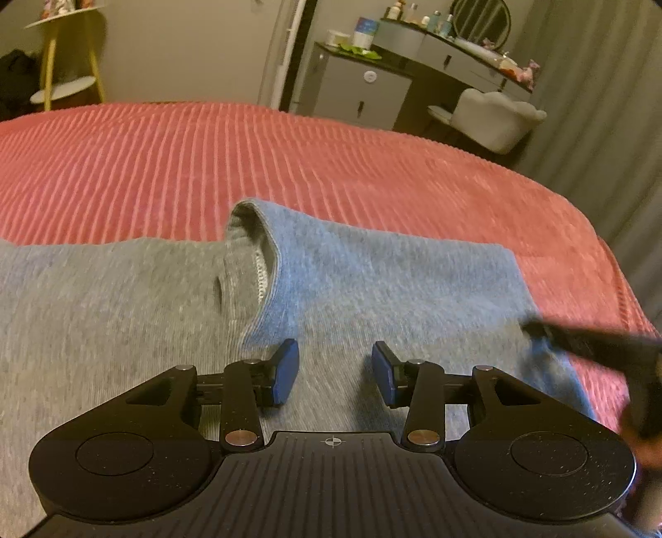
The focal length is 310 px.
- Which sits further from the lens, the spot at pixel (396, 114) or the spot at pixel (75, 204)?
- the spot at pixel (396, 114)
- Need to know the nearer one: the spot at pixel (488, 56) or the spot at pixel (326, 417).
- the spot at pixel (326, 417)
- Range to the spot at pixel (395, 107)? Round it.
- about 52 in
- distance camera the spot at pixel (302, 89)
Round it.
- about 52 in
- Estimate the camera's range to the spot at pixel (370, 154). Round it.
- about 16 in
